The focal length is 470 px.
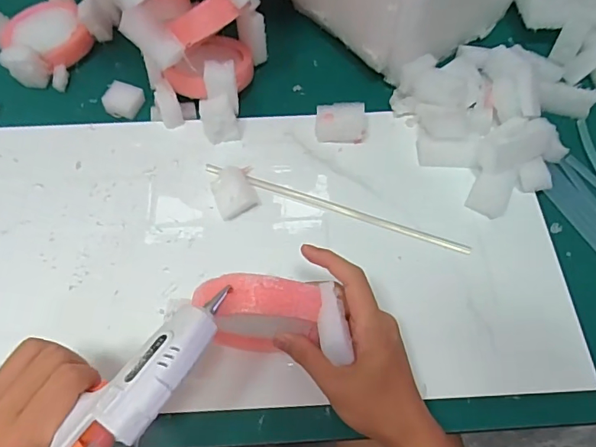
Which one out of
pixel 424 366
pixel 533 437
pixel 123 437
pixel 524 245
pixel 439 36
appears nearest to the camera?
pixel 123 437

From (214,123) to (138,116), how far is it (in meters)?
0.113

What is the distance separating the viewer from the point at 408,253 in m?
0.442

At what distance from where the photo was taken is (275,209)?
0.466m

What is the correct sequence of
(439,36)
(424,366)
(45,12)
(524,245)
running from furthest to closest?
(45,12), (439,36), (524,245), (424,366)

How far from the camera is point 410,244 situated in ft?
1.465

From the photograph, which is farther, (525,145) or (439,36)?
(439,36)

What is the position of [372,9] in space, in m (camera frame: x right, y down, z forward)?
(0.077, -0.222, 0.493)

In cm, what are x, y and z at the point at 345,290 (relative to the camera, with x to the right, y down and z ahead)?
(3.3, 4.7, 33.3)

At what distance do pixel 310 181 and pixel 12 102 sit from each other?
365 millimetres

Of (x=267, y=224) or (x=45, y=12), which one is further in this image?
(x=45, y=12)

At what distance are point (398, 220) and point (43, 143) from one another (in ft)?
1.249

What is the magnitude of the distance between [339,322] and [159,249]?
20.9 centimetres

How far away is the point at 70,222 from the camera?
1.512 ft

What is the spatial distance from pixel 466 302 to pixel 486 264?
0.042m

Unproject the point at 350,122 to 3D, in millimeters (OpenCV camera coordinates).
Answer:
(55, -106, 495)

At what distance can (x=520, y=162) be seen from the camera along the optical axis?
463 millimetres

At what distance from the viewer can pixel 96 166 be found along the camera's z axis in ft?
1.615

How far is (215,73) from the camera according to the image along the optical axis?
1.534 feet

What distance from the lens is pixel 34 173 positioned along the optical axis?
486 mm

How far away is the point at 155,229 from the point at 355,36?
1.007 ft

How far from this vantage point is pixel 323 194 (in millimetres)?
471

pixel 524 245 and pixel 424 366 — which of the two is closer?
pixel 424 366
